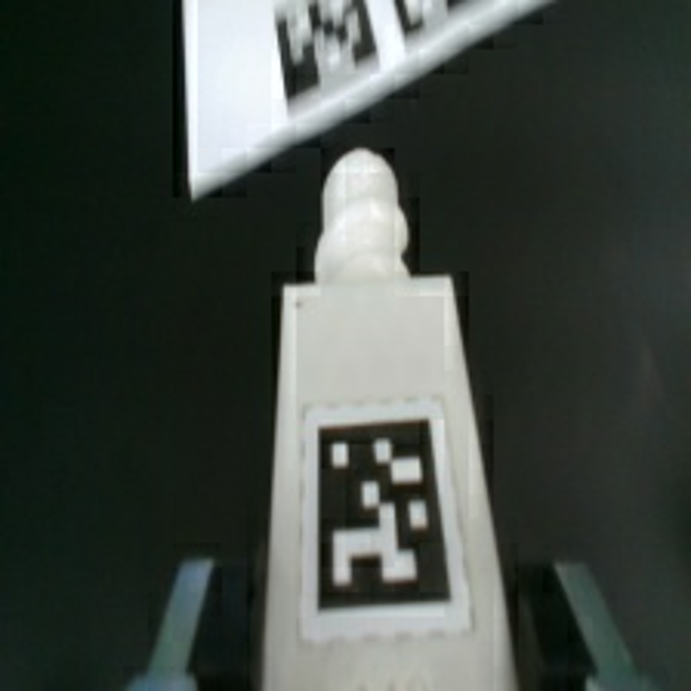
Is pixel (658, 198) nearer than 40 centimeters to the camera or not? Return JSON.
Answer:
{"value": true}
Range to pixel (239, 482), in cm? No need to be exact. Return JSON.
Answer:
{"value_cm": 19}
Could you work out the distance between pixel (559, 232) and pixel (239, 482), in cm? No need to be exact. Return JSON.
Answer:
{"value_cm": 14}
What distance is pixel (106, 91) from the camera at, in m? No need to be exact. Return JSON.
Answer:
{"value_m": 0.30}
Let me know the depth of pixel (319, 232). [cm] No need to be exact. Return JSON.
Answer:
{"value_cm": 22}
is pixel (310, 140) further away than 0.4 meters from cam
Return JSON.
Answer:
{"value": false}
